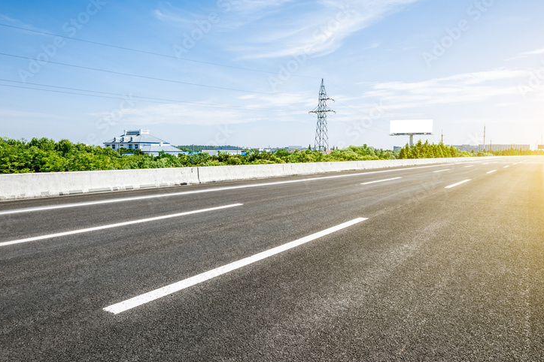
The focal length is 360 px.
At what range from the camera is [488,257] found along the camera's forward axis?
4.79 metres

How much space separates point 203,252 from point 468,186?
1267 centimetres

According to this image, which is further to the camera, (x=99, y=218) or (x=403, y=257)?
(x=99, y=218)

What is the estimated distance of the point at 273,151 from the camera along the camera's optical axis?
5967 cm

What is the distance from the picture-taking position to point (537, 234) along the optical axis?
6.20 m

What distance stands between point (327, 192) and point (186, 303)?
358 inches

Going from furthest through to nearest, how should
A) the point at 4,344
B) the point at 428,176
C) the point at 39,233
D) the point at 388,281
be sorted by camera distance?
the point at 428,176 > the point at 39,233 > the point at 388,281 > the point at 4,344

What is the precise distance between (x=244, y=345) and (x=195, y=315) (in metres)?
0.60

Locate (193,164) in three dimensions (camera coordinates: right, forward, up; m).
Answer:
(-6.98, 31.65, 1.45)

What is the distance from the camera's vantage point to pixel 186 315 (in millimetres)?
2923

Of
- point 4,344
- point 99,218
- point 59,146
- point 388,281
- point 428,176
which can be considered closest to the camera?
point 4,344

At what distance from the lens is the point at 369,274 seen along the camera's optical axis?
403cm

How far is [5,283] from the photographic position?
11.8ft

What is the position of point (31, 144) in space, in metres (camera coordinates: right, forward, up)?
(-21.96, 31.85, 3.32)

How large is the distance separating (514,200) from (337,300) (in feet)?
31.0

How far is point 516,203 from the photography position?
387 inches

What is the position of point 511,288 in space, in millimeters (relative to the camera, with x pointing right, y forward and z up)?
(2400, 3745, -1081)

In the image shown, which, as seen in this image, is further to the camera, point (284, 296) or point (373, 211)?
point (373, 211)

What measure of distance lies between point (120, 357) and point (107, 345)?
0.21 meters

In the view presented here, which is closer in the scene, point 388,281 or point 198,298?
point 198,298

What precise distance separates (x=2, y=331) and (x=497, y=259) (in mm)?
5309

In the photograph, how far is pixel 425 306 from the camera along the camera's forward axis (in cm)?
324

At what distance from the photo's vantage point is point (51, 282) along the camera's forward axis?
11.8 feet
